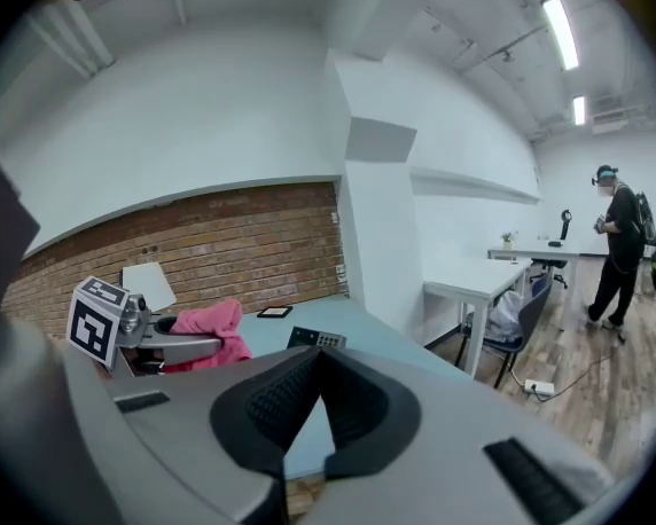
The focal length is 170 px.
What's the camera's distance to the surface at (x=465, y=155)? Use a full sentence. In camera coordinates, the surface at (x=465, y=155) has a depth of 1.091 m.
Give the pixel coordinates of the cloth. (x=213, y=322)
For this image, determine the depth of the surface at (x=215, y=248). Use a full sentence. The surface at (x=215, y=248) has a depth from the camera of 0.793 m.
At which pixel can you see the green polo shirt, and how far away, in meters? I can't spot any green polo shirt.
